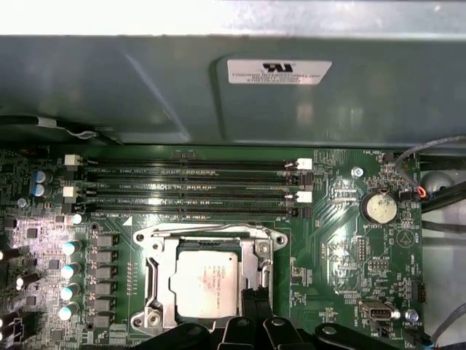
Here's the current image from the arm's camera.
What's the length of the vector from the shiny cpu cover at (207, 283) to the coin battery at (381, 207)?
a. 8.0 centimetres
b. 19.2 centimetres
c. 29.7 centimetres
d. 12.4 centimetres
d
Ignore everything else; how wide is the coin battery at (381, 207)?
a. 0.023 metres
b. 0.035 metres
a
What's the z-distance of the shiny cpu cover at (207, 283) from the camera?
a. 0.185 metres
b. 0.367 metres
a
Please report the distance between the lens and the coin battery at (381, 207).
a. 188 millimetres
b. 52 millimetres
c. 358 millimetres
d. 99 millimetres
a
